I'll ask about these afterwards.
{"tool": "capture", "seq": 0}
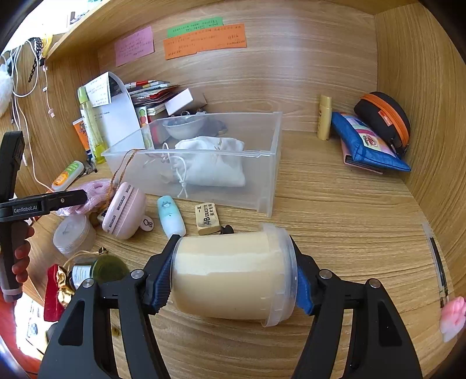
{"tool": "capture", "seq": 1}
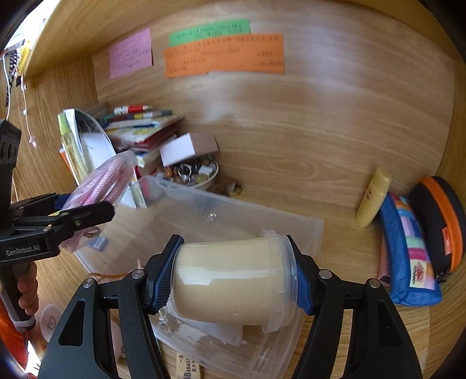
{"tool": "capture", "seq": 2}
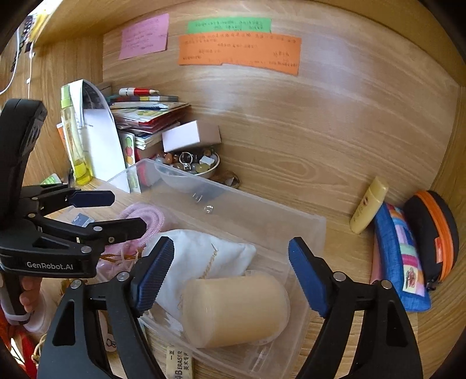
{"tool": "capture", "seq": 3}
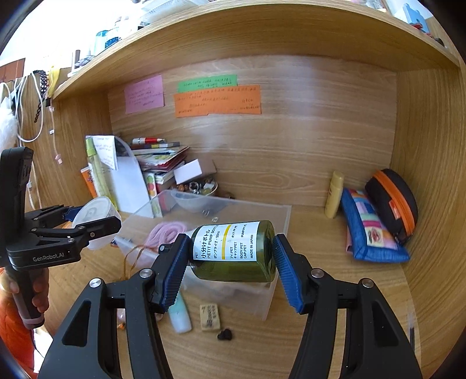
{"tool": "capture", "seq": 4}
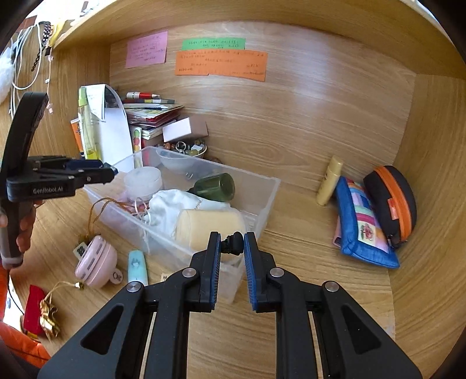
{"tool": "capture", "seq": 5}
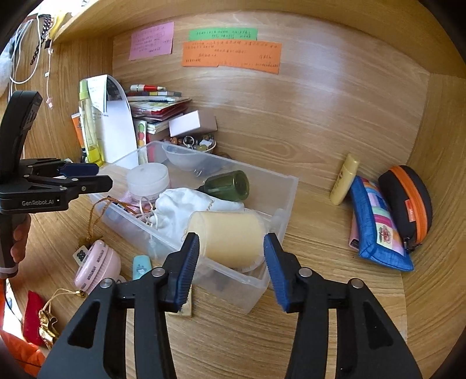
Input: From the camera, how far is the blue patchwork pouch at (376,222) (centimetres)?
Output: 19.1
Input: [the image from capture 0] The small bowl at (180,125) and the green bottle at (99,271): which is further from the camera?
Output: small bowl
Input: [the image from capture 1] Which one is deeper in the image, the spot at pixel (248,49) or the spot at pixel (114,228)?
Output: spot at pixel (114,228)
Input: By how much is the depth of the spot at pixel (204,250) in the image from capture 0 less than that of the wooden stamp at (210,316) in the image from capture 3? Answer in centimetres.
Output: 9.3
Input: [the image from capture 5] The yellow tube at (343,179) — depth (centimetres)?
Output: 28.1
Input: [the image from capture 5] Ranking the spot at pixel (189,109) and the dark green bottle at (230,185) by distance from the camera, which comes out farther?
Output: spot at pixel (189,109)
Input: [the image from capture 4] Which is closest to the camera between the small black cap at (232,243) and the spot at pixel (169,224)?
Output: small black cap at (232,243)
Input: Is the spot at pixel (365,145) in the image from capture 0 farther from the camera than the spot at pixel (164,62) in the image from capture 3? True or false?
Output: False.
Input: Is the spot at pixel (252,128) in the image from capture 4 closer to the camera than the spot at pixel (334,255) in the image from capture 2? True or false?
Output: False.
